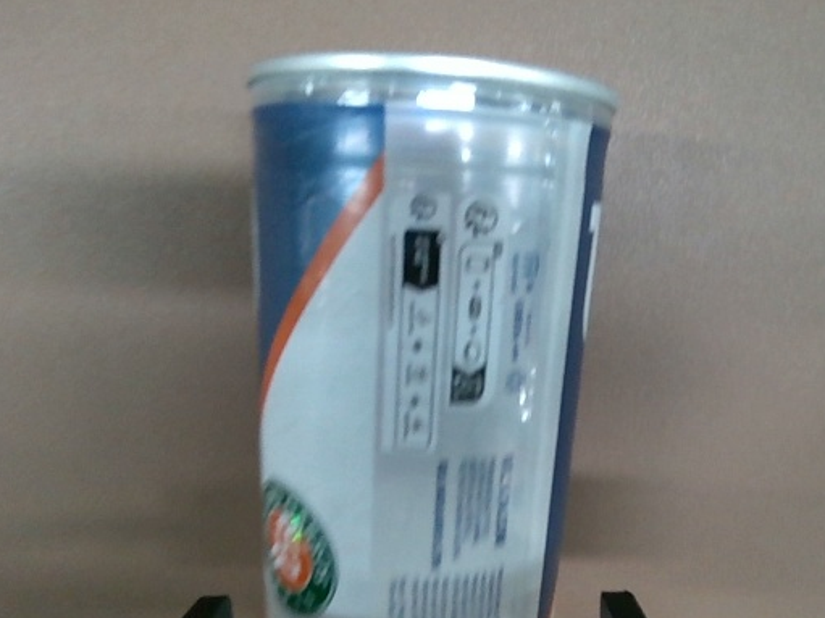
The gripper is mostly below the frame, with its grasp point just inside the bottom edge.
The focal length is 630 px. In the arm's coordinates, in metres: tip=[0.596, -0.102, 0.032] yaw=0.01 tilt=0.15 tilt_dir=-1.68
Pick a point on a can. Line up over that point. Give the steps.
Can: pixel (423, 310)
Where the gripper would land: (418, 604)
Offset right in the image ≈ 0.006 m
Offset up in the image ≈ 0.084 m
Image right, in the arm's axes = (cos(yaw), sin(yaw)) = (cos(0.01), sin(0.01)) = (1.000, 0.010)
Image up, in the arm's axes = (-sin(yaw), cos(yaw)) = (-0.010, 1.000)
Move = offset right × image right + offset up × image up = 0.006 × (1.000, 0.010) + 0.084 × (-0.010, 1.000) = (0.005, 0.084) m
Target = tip + move = (0.596, -0.102) + (0.005, 0.084) = (0.601, -0.018) m
Length of the move = √(0.005² + 0.084²) = 0.084 m
Lined up to begin with (within 0.02 m)? 0.084 ≥ 0.02, so no
